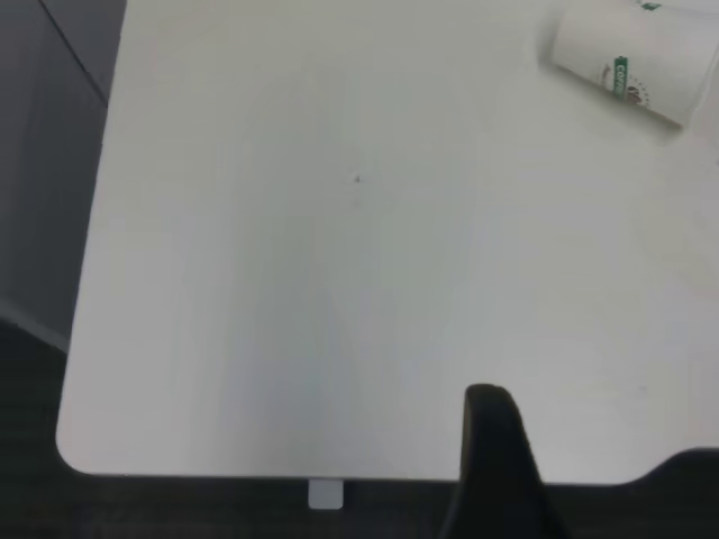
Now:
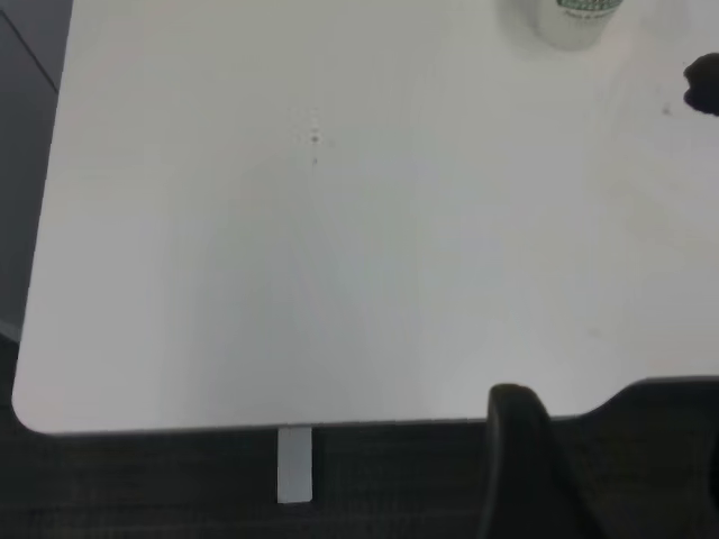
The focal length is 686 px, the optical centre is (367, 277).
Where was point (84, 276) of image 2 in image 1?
[127, 314]
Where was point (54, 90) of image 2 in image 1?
[101, 100]
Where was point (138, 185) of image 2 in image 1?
[182, 223]
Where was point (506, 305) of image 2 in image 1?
[548, 362]
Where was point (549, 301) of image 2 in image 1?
[594, 360]
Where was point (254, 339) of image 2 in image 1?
[291, 386]
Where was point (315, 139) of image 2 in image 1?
[358, 180]
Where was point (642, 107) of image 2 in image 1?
[698, 156]
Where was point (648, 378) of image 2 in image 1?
[697, 448]
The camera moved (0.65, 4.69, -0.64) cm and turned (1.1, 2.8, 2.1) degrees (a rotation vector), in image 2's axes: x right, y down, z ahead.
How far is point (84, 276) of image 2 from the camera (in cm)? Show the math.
In image 1: (127, 314)
Lens distortion: small
Without the rotation = (127, 314) rotated by (-1.1, -2.8, -2.1) degrees = (90, 338)
Parallax in y = 338 - 276 = 62 px
Pixels from centre = 338 - 277 = 61 px
Depth = (focal length * move down - pixels from centre * move ahead) / parallax = (686 * 4.69 - 61 * (-0.64)) / 62 = (3217.34 - (-39.04)) / 62 = 3256.38 / 62 = 52.5 cm
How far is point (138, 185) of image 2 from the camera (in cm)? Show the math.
In image 1: (182, 223)
Lens distortion: small
Without the rotation = (182, 223) rotated by (-1.1, -2.8, -2.1) degrees = (144, 243)
Parallax in y = 243 - 185 = 58 px
Pixels from centre = 243 - 277 = -34 px
Depth = (focal length * move down - pixels from centre * move ahead) / parallax = (686 * 4.69 - (-34) * (-0.64)) / 58 = (3217.34 - 21.76) / 58 = 3195.58 / 58 = 55.1 cm
